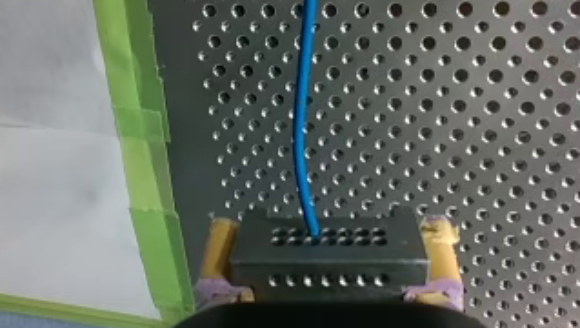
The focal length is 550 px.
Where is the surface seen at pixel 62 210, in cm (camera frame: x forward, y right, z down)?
(48.9, -19.6, 4.0)

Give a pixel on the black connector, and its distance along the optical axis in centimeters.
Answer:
(328, 263), 10.8 centimeters

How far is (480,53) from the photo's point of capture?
0.318 meters

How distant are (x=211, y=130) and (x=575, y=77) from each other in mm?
241

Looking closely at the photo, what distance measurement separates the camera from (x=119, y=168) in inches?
17.48

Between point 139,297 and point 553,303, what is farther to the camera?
point 139,297

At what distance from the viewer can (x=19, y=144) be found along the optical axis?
1.531 ft

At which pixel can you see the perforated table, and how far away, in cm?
[526, 108], 32.9 cm

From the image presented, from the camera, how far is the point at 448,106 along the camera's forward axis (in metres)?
0.340

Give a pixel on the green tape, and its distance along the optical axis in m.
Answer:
(137, 108), 0.409 m

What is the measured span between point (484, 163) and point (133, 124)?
0.254 metres

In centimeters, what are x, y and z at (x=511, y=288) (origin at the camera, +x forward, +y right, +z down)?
(39.5, 16.3, 9.2)

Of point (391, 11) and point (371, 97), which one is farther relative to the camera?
point (371, 97)

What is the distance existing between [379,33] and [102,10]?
0.615 feet

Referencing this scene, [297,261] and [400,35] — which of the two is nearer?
[297,261]

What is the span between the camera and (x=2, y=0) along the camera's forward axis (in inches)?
15.77

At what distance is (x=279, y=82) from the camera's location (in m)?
0.364

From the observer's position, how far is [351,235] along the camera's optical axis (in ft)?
0.376

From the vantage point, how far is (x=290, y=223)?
0.120 metres

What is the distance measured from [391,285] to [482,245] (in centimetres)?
30.1
